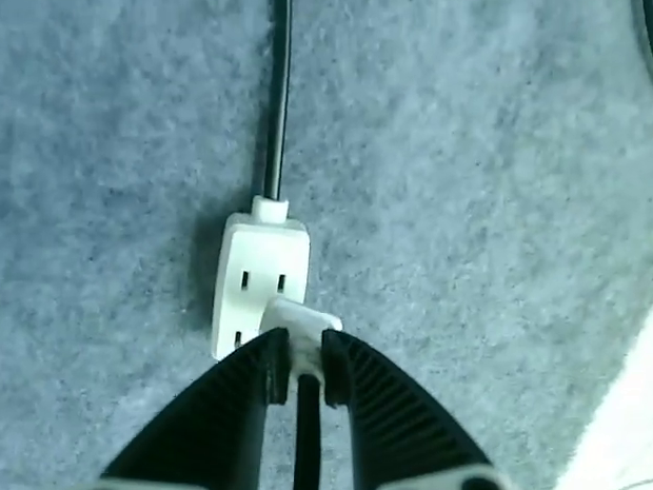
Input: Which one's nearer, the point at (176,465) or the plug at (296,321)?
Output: The point at (176,465), I think.
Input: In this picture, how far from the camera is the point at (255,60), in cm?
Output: Depth: 14.8 centimeters.
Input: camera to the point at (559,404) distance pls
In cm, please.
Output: Maybe 21.7 centimeters.
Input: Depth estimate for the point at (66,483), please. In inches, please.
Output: About 7.7 inches from the camera.
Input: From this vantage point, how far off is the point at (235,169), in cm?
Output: 16.0 centimeters, roughly.
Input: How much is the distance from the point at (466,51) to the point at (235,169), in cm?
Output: Around 8.5 centimeters.
